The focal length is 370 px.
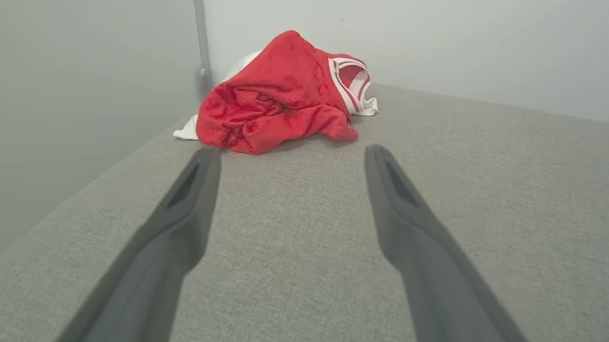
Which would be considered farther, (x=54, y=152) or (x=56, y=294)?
(x=54, y=152)

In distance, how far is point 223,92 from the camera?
364 mm

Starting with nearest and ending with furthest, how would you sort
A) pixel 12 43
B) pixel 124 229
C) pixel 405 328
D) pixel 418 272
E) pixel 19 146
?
pixel 418 272, pixel 405 328, pixel 124 229, pixel 12 43, pixel 19 146

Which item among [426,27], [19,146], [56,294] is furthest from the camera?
[426,27]

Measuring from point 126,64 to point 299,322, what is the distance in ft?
2.051

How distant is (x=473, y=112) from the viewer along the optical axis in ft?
1.479

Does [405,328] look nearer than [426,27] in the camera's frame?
Yes

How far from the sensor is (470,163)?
349 mm

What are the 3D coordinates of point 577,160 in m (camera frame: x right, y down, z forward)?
(0.269, -0.010, 0.354)

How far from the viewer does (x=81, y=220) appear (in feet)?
1.024

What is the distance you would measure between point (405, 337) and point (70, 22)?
633 millimetres

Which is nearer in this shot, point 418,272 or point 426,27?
point 418,272

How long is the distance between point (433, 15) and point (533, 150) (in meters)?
0.377

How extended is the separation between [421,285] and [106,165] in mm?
747

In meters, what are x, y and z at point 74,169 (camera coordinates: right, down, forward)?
(-0.404, -0.003, 0.637)

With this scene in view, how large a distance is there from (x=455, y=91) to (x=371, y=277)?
0.554 meters

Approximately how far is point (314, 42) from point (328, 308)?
0.630 m

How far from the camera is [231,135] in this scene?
0.367 metres

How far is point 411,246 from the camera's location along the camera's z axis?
7.6 cm

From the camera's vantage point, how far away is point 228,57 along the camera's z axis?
2.821 ft

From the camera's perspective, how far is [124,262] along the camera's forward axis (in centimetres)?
7.1

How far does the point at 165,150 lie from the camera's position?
0.395m

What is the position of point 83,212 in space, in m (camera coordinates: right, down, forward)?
(-0.194, 0.036, 0.322)
